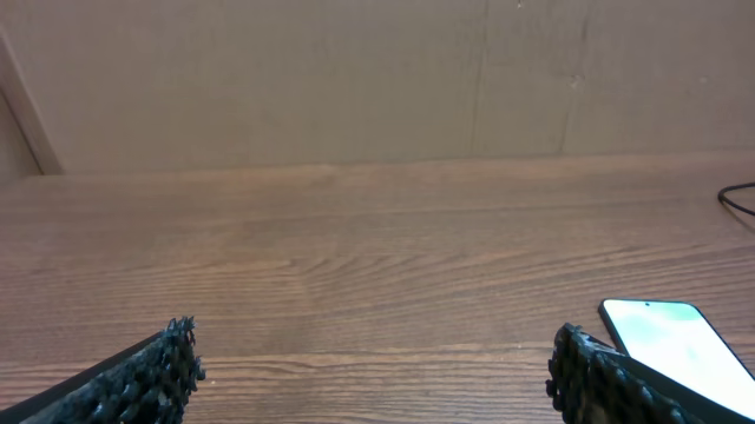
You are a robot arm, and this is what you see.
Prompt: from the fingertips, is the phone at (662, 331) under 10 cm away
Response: no

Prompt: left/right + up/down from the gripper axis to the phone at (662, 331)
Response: right by 22.1 cm, then down by 14.0 cm

